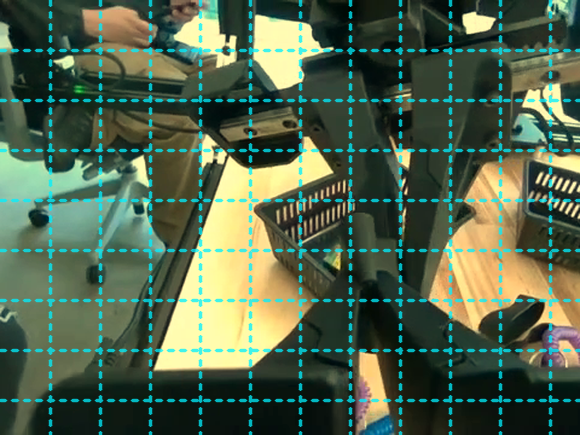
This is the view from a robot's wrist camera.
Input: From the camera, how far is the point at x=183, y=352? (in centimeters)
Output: 27.2 centimeters, roughly.
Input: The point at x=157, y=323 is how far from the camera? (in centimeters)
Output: Depth: 29.0 centimeters.
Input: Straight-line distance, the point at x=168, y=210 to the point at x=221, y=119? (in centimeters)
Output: ~107.2 centimeters
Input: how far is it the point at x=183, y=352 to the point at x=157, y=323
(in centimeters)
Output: 3.2 centimeters or so.
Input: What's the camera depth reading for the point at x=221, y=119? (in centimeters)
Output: Depth: 18.2 centimeters.
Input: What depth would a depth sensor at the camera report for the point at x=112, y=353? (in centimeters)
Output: Approximately 23.3 centimeters.
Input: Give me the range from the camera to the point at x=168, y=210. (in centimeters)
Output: Roughly 120.3 centimeters.
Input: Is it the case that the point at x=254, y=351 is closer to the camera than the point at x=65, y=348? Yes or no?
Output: Yes.
